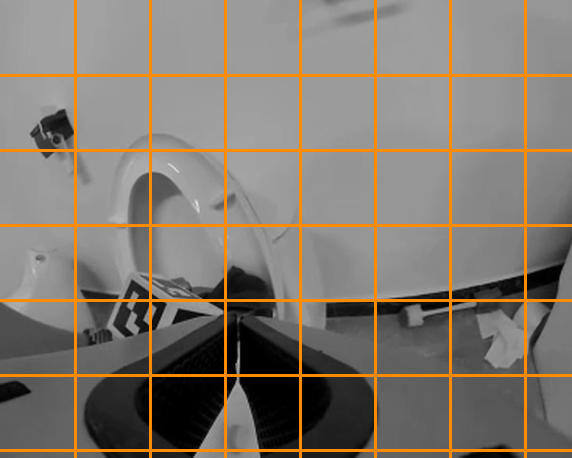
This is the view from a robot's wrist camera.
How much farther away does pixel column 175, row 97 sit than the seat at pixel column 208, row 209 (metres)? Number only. 0.198
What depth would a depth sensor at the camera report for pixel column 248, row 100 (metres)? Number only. 0.529
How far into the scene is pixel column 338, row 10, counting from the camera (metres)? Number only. 0.389
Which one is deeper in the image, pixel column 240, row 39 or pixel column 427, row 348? pixel column 427, row 348
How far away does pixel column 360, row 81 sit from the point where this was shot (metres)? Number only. 0.475
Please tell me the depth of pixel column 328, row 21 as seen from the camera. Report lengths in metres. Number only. 0.406
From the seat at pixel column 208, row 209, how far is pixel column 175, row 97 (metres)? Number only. 0.431
